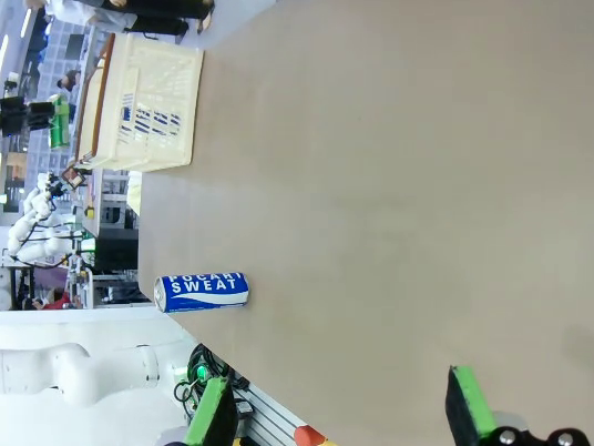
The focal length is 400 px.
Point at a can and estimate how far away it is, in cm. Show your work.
Pixel: (195, 291)
Endpoints: (154, 294), (248, 290)
Size in pixels = sqrt((248 - 154)^2 + (294 - 290)^2) = 94 px
True size: about 12.7 cm
Distance = focal length * true size / size in pixels = 400 * 12.7 / 94 = 54.0 cm
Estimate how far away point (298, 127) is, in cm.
46.9
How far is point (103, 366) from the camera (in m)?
0.792
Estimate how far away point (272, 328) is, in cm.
51.4
